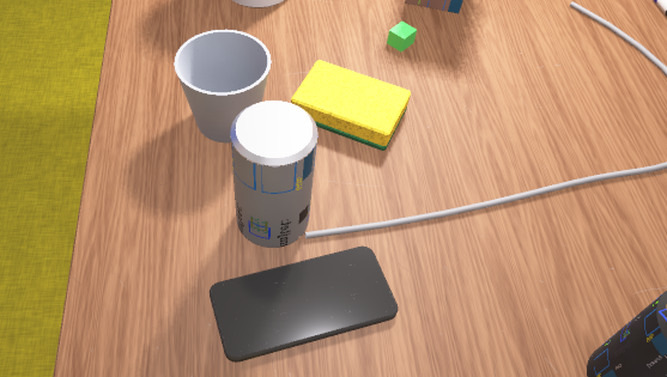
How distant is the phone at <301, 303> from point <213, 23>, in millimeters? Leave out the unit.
379
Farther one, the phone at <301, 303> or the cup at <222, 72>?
cup
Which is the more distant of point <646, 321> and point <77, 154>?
point <77, 154>
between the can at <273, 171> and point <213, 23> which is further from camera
point <213, 23>
